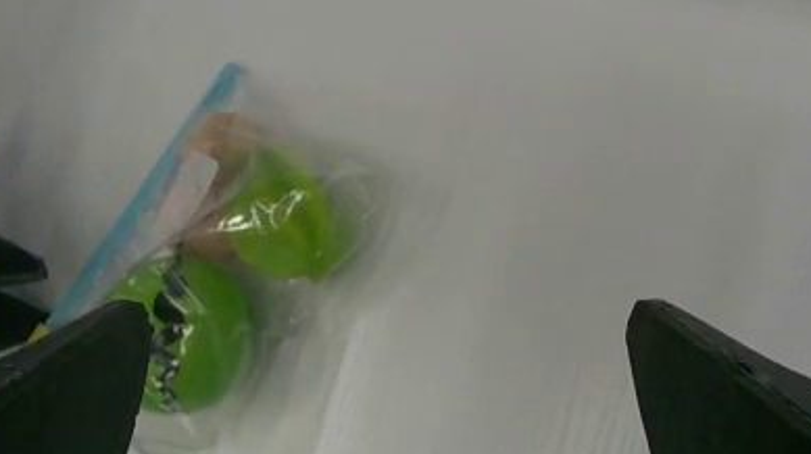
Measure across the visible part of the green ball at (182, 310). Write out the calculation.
Physical span ≈ 8.0 cm
Edge pixels: (168, 259), (210, 405)
Span in pixels = √((210 - 168)² + (405 - 259)²) = 152 px
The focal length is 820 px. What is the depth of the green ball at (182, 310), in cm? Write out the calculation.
Distance = focal length × physical span / span in pixels = 820 × 8.0 / 152 = 43.2 cm
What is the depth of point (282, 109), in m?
0.512
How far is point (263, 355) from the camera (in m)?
0.467
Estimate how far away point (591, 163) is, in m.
0.422
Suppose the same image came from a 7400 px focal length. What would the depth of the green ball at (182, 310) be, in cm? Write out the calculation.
Distance = focal length × physical span / span in pixels = 7400 × 8.0 / 152 = 389.5 cm
